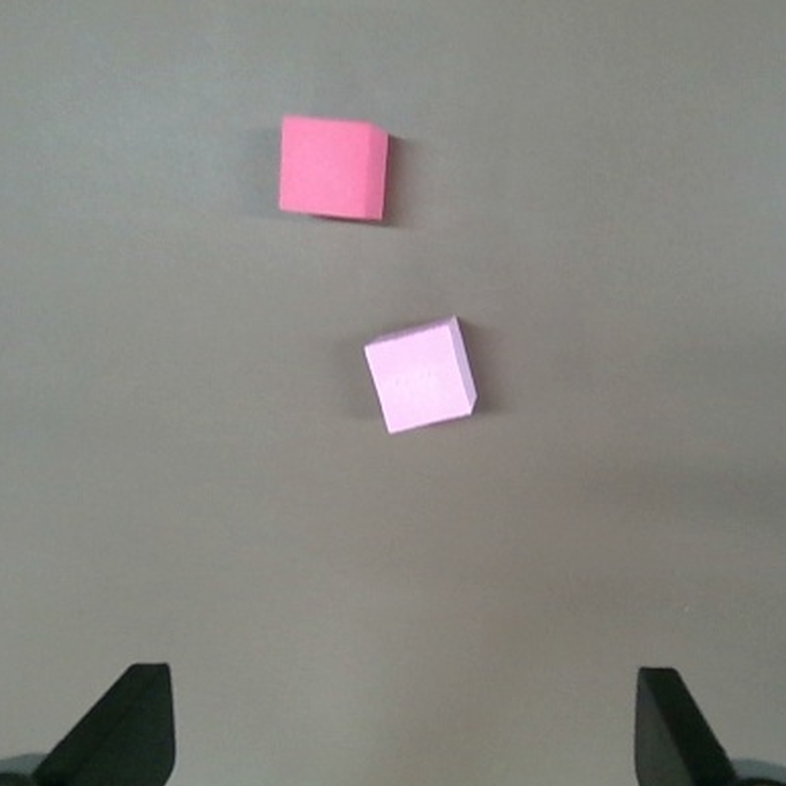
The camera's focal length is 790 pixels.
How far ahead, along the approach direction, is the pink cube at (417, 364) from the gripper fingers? 37.9 cm
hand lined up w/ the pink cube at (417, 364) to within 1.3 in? No
